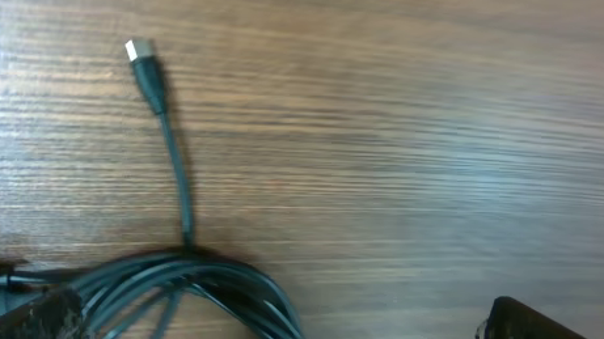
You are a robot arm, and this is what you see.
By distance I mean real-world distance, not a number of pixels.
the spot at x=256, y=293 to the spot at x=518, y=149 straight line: 14 cm
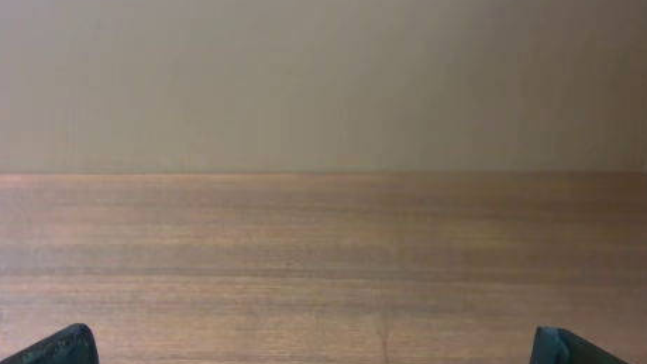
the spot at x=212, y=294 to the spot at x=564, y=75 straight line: 50 cm
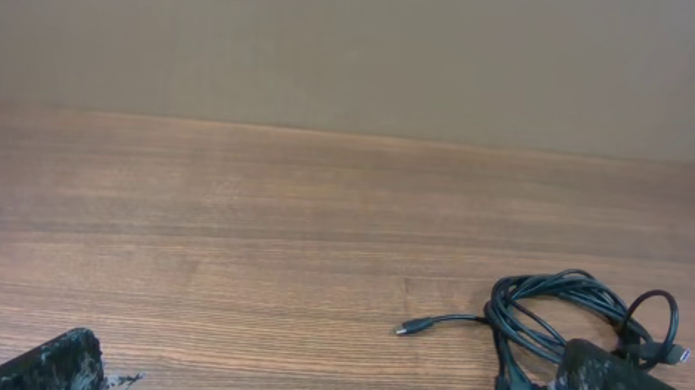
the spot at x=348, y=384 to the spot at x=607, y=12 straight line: 51 cm
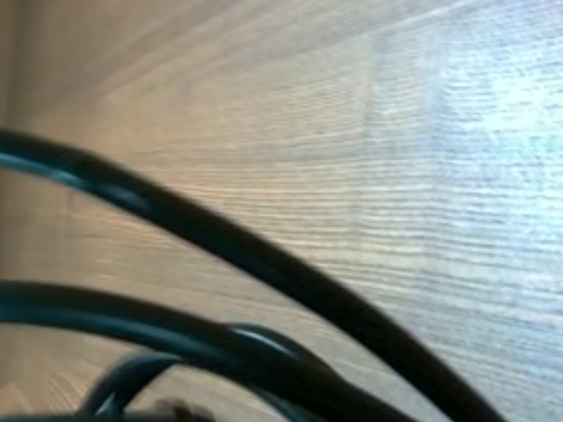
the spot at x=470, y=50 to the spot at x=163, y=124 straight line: 24 cm
